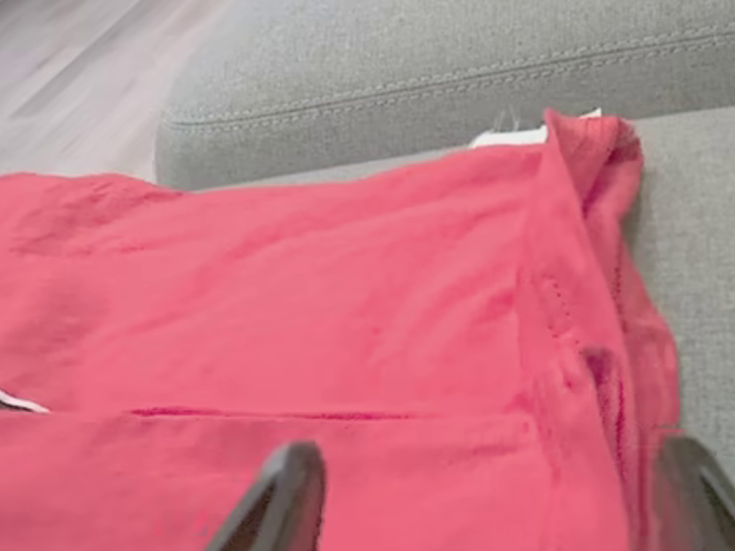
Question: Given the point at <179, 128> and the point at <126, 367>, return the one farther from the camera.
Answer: the point at <179, 128>

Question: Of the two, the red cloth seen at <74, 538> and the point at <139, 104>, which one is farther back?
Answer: the point at <139, 104>

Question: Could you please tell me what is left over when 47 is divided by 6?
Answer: A remainder of 5

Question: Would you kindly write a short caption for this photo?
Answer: A pinkish-red piece of fabric lies spread over grey upholstery.

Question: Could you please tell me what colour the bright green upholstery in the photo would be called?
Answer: Grey

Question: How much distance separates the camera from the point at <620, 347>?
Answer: about 6.1 inches

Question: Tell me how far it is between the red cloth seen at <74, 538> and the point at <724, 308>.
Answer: about 5.7 inches

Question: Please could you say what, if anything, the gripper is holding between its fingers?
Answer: The gripper's fingers are apart and don't appear to be holding anything.

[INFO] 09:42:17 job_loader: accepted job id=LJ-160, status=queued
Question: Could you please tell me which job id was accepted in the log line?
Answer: The accepted job id was LJ-160.

